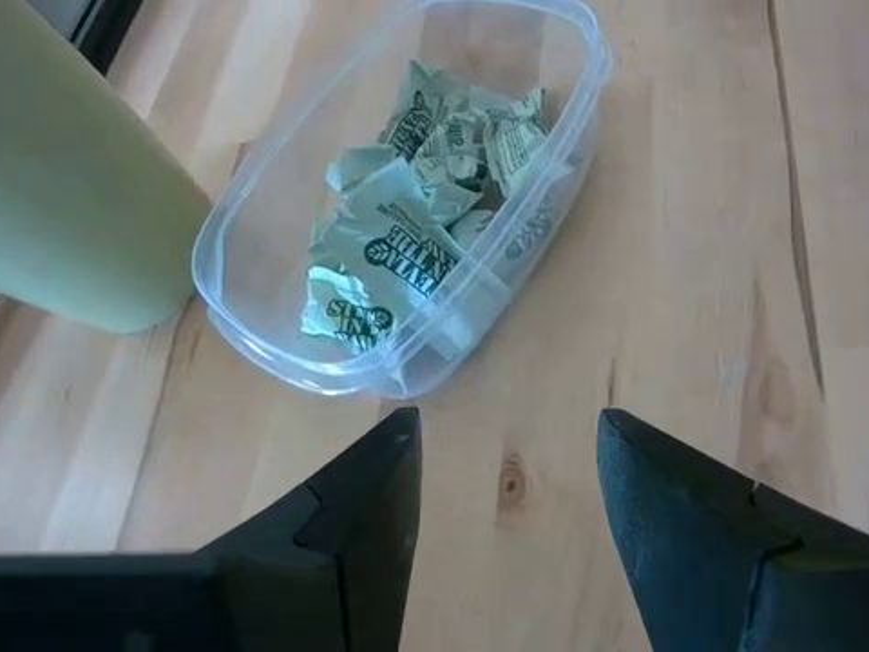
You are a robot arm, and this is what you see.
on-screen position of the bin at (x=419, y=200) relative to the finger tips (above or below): above
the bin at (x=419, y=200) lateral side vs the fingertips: left
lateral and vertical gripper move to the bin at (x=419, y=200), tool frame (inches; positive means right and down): -0.9, -1.3
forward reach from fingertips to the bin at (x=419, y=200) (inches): 3.2
